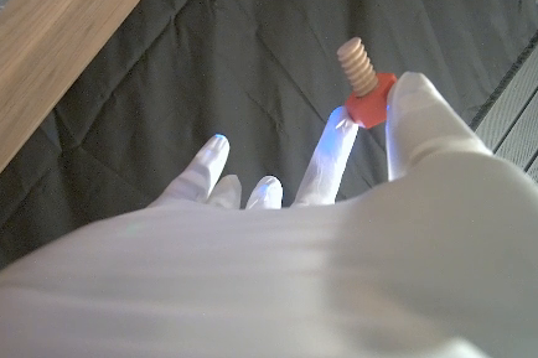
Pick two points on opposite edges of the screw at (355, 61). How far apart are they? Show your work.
Real size ≈ 2.3 cm
Edges: (346, 42), (369, 92)
Size in pixels = √((369 - 346)² + (92 - 42)²) = 55 px
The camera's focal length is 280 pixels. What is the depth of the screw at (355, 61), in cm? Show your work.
Distance from the camera = focal length · real size / size in pixels = 280 · 2.3 / 55 = 11.7 cm
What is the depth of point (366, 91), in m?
0.125
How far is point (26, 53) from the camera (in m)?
0.318
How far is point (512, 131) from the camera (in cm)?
140.1
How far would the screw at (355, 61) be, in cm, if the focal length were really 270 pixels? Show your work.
Distance from the camera = focal length · real size / size in pixels = 270 · 2.3 / 55 = 11.3 cm
